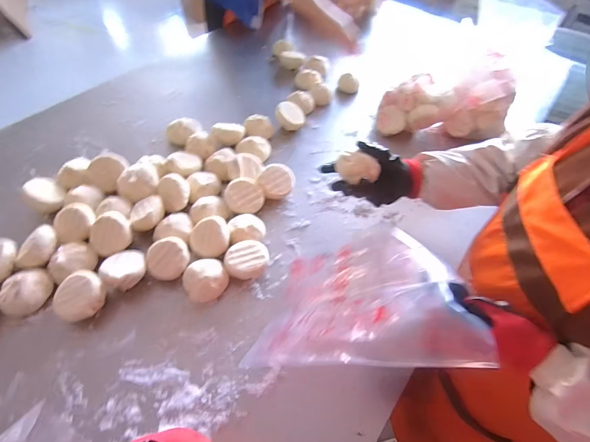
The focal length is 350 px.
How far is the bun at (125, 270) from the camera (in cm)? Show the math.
Opposite edges: (98, 270), (146, 270)
Actual span ≈ 8.7 cm
Span in the image = 146 − 98 = 48 px
Depth = focal length × actual span ÷ span in the image = 350 × 8.7 ÷ 48 = 63.4 cm
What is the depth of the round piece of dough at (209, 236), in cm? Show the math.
Opposite edges: (209, 216), (209, 258)
Actual span ≈ 8.1 cm
Span in the image = 258 − 216 = 42 px
Depth = focal length × actual span ÷ span in the image = 350 × 8.1 ÷ 42 = 67.5 cm
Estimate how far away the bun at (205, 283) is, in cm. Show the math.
Opposite edges: (182, 280), (229, 280)
Actual span ≈ 8.5 cm
Span in the image = 229 − 182 = 47 px
Depth = focal length × actual span ÷ span in the image = 350 × 8.5 ÷ 47 = 63.3 cm
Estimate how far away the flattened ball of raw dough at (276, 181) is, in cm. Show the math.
Opposite edges: (256, 180), (295, 180)
Actual span ≈ 8.6 cm
Span in the image = 295 − 256 = 39 px
Depth = focal length × actual span ÷ span in the image = 350 × 8.6 ÷ 39 = 77.2 cm
